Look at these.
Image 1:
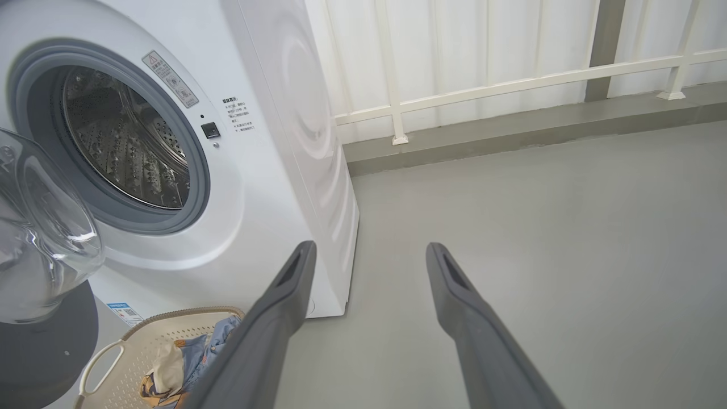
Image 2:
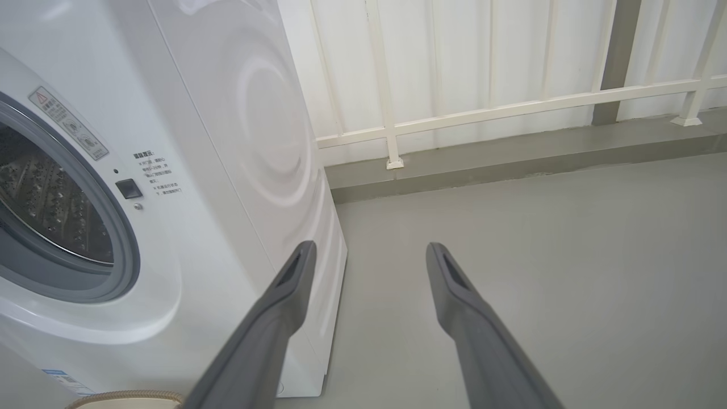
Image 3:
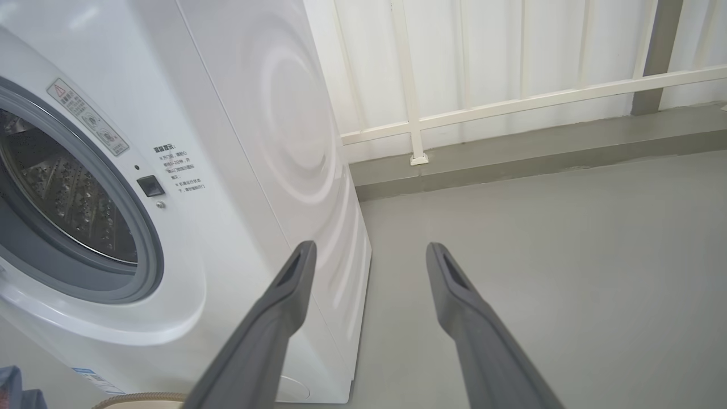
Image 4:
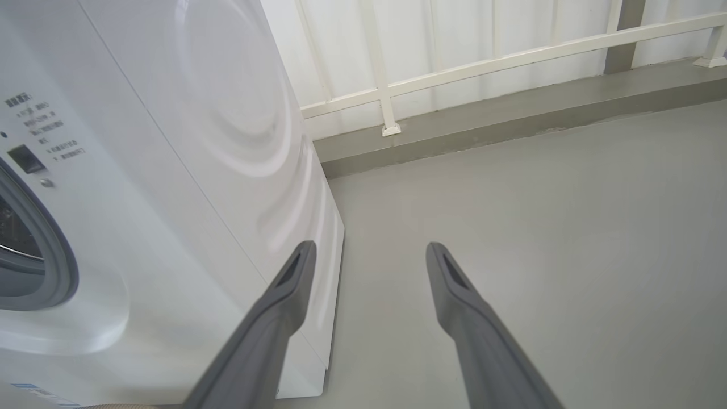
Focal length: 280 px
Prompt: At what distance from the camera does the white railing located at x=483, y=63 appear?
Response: About 0.891 m

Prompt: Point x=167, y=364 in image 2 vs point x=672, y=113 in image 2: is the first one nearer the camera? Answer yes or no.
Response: Yes

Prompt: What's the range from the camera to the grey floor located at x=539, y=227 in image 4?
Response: About 0.599 m

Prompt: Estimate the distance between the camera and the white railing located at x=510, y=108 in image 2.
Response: About 0.988 m

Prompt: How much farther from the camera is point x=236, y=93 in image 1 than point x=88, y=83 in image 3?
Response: 0.144 m

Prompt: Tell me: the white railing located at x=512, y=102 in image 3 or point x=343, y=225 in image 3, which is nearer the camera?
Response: Point x=343, y=225 in image 3

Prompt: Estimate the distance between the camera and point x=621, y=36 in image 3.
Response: About 0.821 m

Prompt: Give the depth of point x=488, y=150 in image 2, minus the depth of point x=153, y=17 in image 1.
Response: 0.793 m

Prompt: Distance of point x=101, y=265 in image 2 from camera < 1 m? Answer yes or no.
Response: Yes

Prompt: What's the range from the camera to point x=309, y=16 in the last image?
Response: About 0.869 m

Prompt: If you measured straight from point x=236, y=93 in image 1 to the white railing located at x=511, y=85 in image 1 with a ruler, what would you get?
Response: About 1.079 m

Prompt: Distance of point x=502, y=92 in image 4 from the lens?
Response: About 1.055 m

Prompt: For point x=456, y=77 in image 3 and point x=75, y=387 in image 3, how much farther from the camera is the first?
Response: About 0.335 m

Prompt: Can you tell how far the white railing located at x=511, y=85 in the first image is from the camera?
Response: About 1.081 m

